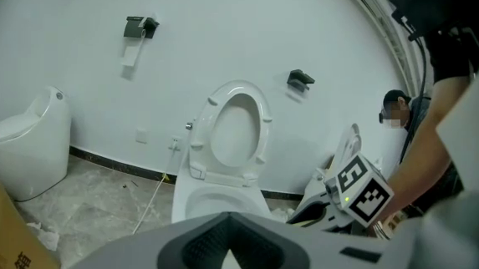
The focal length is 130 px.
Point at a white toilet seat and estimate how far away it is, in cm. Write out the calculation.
Pixel: (232, 128)
Opposite edges: (222, 183), (239, 80)
Apparent span = √((239 - 222)² + (183 - 80)²) = 104 px
Actual span ≈ 45.0 cm
Depth = focal length × actual span / apparent span = 130 × 45.0 / 104 = 56.2 cm
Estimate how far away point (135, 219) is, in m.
0.582
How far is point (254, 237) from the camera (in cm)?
7.4
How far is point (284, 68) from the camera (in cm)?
78.0
